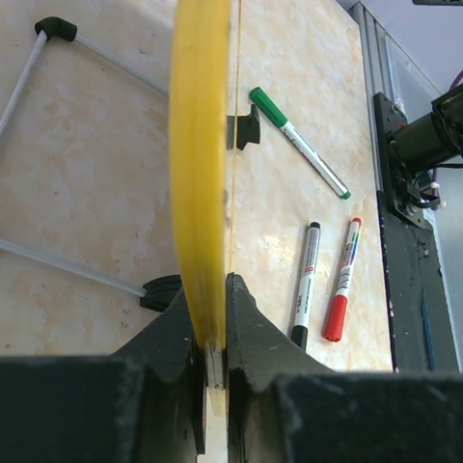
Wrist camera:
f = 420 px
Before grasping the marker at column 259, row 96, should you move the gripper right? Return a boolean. true
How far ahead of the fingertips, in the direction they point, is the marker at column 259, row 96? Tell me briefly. About 253 mm along the axis.
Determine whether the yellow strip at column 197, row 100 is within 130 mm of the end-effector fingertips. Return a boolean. true
